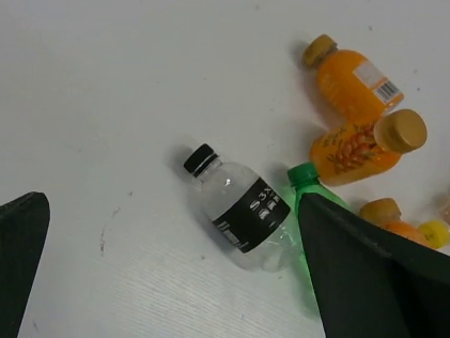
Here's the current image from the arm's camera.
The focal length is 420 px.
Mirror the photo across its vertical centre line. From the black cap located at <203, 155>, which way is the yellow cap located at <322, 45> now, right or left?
left

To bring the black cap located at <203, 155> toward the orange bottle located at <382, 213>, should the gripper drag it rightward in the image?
yes

